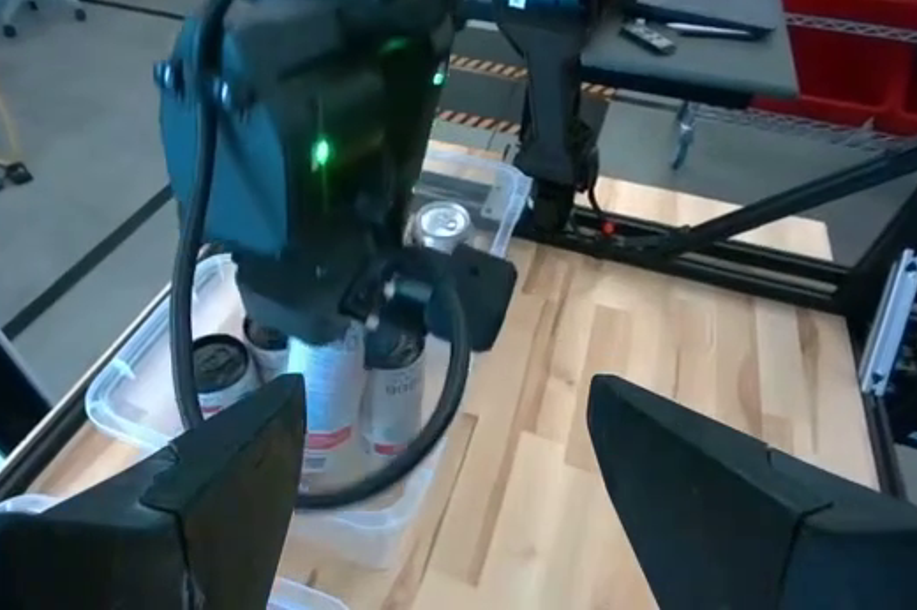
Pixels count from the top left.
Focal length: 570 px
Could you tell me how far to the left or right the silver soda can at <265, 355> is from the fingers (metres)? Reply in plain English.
Roughly 0.11 m left for the silver soda can at <265, 355>.
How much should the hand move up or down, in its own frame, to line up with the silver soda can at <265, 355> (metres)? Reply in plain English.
The up/down move of the end effector in its own frame that lines it up with the silver soda can at <265, 355> is 0.14 m down.
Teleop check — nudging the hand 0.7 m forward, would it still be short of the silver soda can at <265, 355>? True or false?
False.
